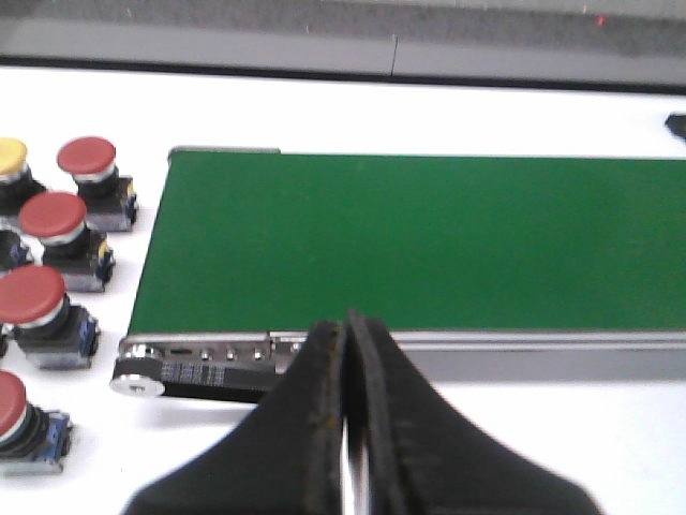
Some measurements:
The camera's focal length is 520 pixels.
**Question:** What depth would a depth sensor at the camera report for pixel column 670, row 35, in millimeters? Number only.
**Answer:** 513

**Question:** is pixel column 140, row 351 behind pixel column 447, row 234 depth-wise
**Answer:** no

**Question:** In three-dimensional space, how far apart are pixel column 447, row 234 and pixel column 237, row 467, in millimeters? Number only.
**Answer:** 293

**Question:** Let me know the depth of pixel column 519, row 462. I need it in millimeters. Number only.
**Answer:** 64

